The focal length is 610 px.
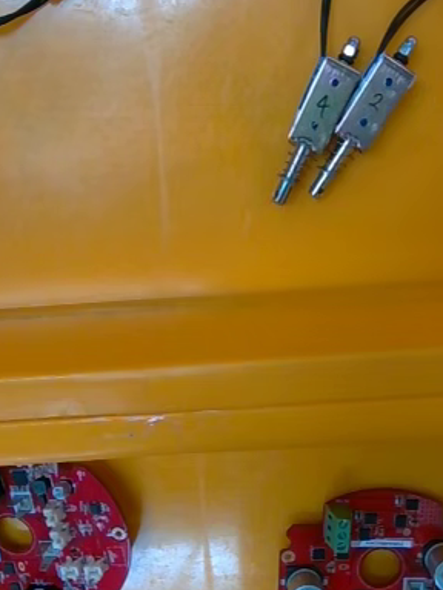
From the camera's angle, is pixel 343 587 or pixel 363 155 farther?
pixel 343 587

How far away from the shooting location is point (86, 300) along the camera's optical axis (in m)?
0.24

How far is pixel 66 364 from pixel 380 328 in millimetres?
101

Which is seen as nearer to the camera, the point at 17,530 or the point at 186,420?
the point at 186,420

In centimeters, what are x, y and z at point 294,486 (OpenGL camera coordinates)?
(3.2, -8.4, -26.0)

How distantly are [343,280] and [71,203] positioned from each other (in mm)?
108

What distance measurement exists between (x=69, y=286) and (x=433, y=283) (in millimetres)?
143

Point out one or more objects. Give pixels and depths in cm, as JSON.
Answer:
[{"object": "circuit boards", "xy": [377, 576], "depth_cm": 26.4}]

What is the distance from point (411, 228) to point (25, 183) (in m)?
0.15

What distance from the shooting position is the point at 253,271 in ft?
0.78

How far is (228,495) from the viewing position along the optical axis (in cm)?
26.2

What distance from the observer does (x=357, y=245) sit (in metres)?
0.23

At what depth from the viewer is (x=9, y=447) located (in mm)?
189

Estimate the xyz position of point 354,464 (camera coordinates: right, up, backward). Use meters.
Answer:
(0.058, -0.074, -0.256)

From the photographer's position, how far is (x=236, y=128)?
0.23 meters

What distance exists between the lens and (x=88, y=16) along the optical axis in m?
0.22

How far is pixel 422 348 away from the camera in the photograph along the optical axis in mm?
178

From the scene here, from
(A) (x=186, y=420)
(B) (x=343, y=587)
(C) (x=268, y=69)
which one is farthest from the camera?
(B) (x=343, y=587)
